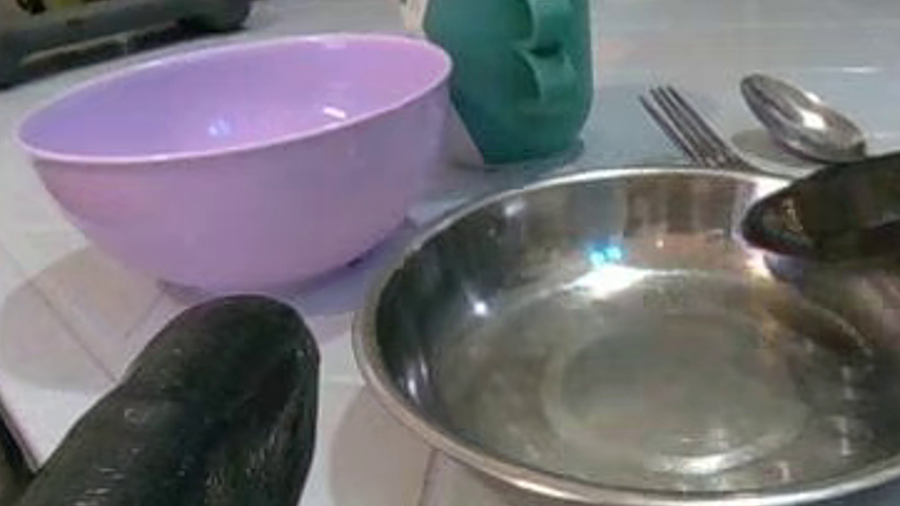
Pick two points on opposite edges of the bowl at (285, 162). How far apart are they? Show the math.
True size ≈ 11.9 cm
Edges: (48, 186), (440, 147)
Size in the image = √((440 - 48)² + (186 - 147)²) = 394 px
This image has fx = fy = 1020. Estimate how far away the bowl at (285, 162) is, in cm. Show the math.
Distance from the camera = focal length × true size / size in the image = 1020 × 11.9 / 394 = 30.8 cm
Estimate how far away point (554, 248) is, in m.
0.322
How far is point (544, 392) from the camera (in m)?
0.280
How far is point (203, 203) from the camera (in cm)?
29.1
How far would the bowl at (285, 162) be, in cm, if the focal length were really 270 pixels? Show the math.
Distance from the camera = focal length × true size / size in the image = 270 × 11.9 / 394 = 8.2 cm
